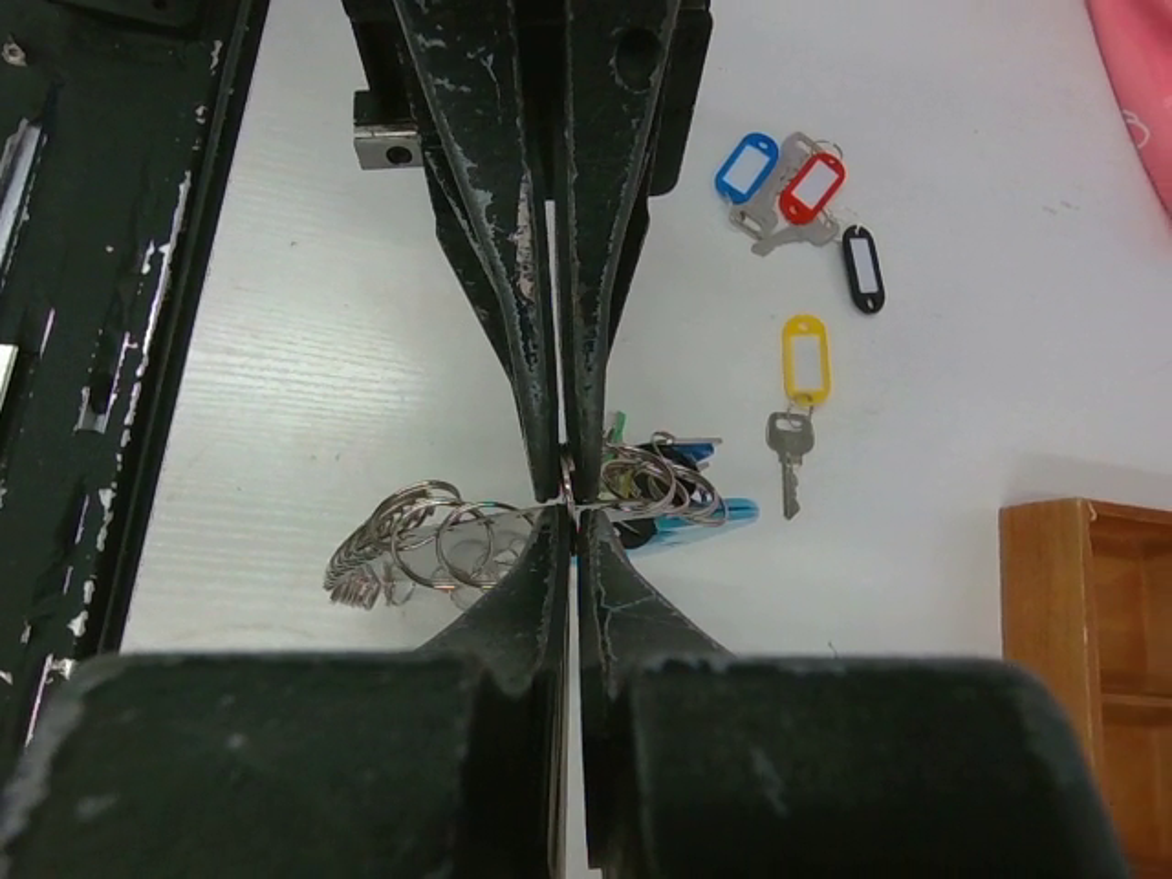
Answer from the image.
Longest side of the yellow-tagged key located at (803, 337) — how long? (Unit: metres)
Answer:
Maybe 0.05 m.
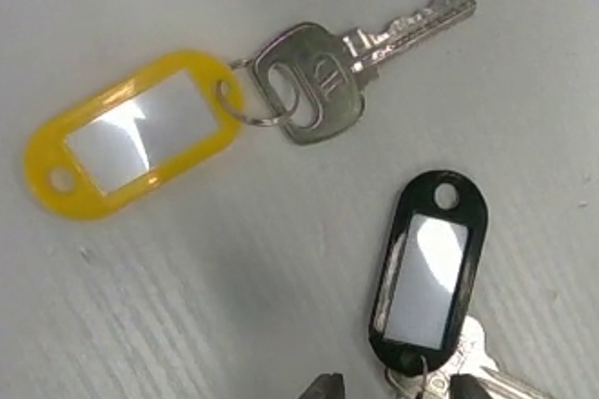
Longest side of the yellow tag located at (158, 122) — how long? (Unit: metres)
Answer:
Maybe 0.05 m.
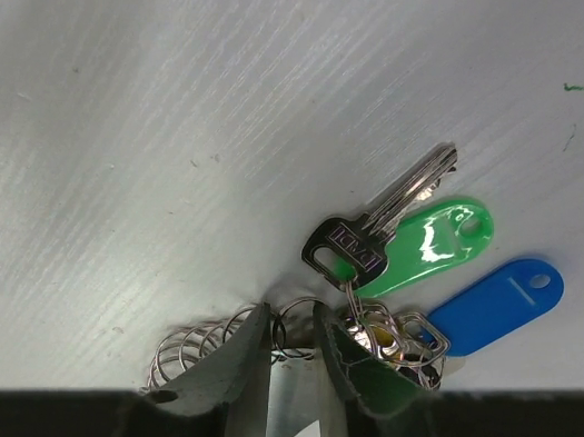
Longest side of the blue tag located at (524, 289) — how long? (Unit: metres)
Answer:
Maybe 0.04 m.
